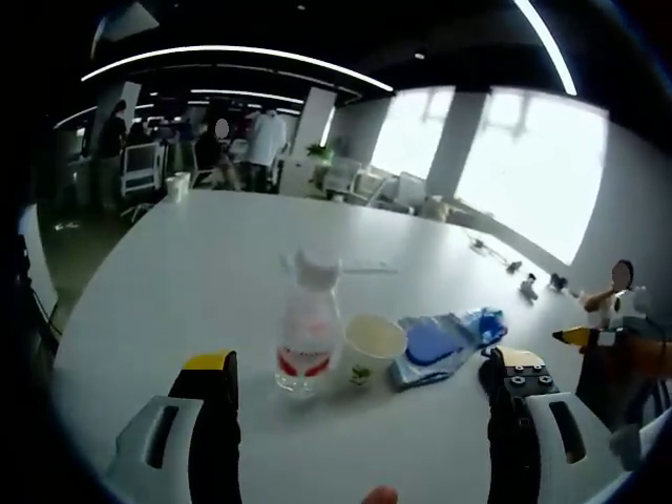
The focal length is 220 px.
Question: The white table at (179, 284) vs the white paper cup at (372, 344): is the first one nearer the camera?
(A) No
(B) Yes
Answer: (A)

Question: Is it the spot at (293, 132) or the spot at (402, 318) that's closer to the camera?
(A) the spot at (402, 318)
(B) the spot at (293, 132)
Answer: (A)

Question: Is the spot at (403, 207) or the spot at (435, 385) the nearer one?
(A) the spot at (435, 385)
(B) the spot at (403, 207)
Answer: (A)

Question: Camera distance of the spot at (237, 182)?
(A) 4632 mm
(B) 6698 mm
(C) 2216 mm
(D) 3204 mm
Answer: (C)

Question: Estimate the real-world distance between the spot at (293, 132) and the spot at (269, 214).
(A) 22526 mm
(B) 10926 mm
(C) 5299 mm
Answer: (C)

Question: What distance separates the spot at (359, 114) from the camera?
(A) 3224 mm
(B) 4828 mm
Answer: (B)

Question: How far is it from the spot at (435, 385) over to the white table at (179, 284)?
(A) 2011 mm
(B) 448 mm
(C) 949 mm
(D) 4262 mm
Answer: (B)

